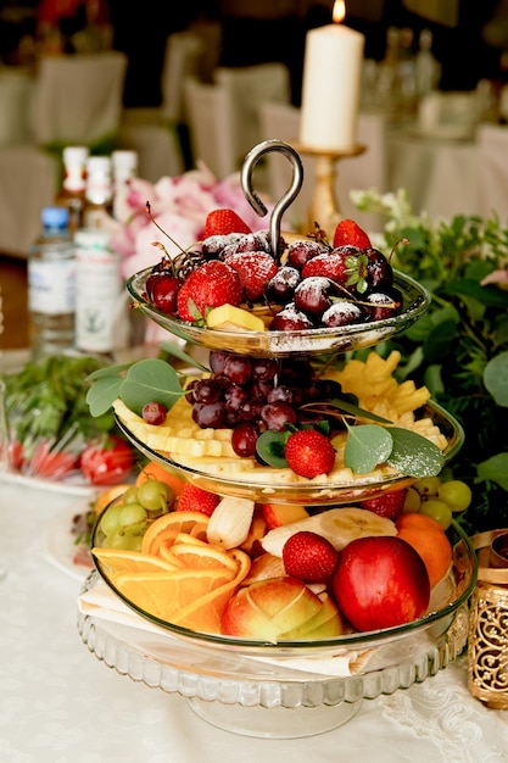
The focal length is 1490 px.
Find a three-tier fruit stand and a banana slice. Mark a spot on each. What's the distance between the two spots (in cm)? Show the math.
Three-tier fruit stand: pixel (289, 668), depth ≈ 108.1 cm
Banana slice: pixel (331, 528), depth ≈ 115.3 cm
Gap in the image plane ≈ 10.1 cm
Depth gap = 115.3 − 108.1 = 7.2 cm
Straight-line distance = √(gap in the image plane² + depth gap²) = √(10.1² + 7.2²) = 12.4 cm
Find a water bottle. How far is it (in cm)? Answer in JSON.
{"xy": [51, 285], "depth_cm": 169.8}
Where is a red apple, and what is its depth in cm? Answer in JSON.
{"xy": [280, 612], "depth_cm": 108.5}
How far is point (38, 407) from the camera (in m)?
1.541
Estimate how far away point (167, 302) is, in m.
1.104
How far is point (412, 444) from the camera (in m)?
1.108
